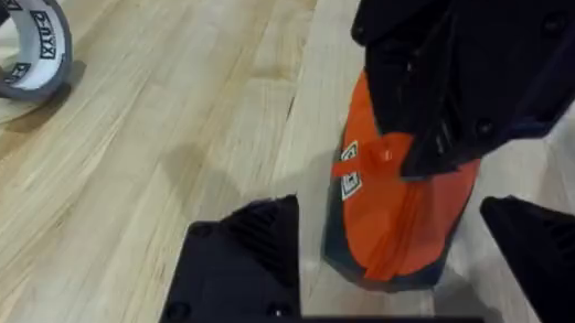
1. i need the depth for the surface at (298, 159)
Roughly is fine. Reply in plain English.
About 32 cm from the camera.
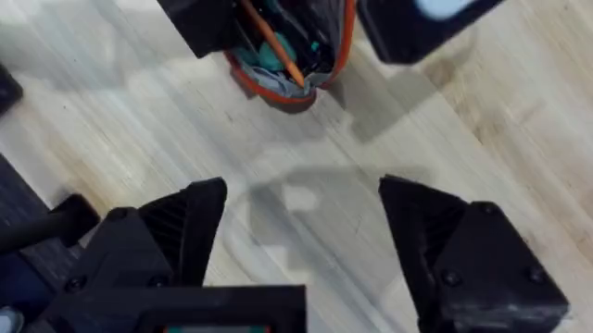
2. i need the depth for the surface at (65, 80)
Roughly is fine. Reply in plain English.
About 40 cm from the camera.
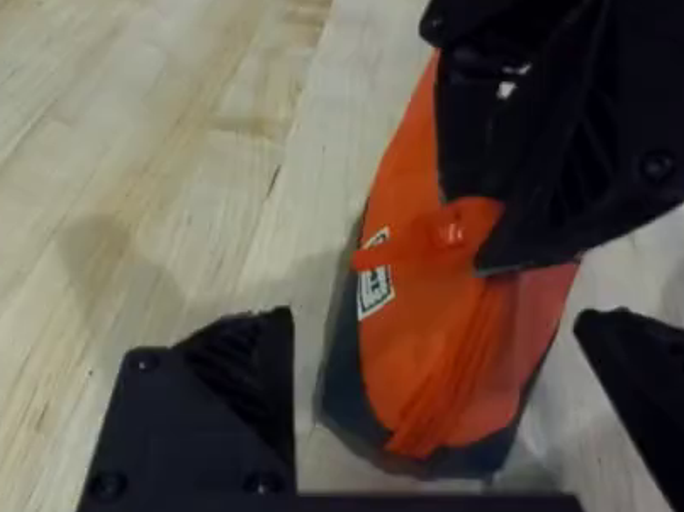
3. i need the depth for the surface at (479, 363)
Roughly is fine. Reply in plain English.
About 20 cm from the camera.
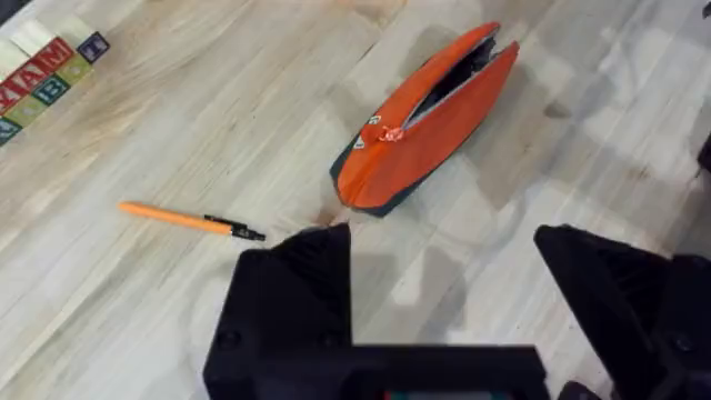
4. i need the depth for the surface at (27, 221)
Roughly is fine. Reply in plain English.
About 39 cm from the camera.
